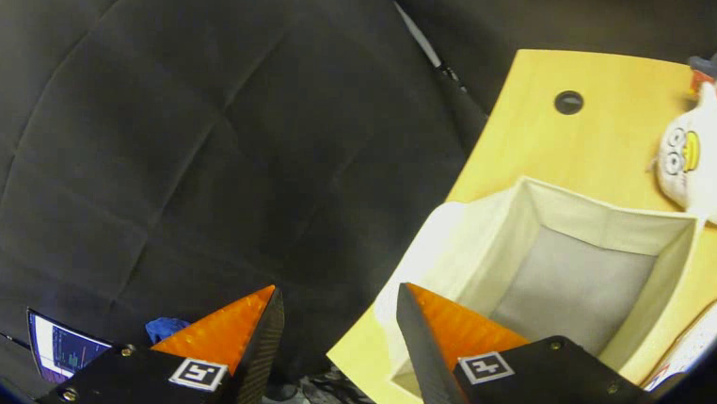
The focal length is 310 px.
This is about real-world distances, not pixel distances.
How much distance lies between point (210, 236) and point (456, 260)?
0.614 meters

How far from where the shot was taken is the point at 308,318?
101.2 cm

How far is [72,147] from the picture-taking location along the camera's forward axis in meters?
0.483

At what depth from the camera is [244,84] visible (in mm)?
668

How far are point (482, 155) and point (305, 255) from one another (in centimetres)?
61.6

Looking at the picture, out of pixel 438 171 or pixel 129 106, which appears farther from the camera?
pixel 438 171

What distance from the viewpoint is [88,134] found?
500 millimetres

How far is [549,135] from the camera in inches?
17.86

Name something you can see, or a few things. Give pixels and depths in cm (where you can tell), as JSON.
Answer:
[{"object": "wooden table", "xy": [601, 89]}, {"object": "plush toy", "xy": [714, 155]}, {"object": "storage box", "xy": [578, 268], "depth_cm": 32.8}]

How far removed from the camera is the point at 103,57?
45.7 cm

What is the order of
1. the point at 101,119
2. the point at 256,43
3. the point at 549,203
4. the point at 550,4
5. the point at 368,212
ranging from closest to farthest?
the point at 549,203, the point at 550,4, the point at 101,119, the point at 256,43, the point at 368,212

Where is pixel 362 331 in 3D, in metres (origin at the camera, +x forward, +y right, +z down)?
(0.519, 0.011, 0.271)

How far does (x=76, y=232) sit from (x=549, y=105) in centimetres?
111.6

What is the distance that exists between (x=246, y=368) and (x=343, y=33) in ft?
2.768

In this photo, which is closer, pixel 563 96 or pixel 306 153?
pixel 563 96

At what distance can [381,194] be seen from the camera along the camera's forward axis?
96.4 centimetres

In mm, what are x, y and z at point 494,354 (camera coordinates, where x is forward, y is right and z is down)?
(76, 41, 54)

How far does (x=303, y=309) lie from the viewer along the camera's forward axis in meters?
0.990
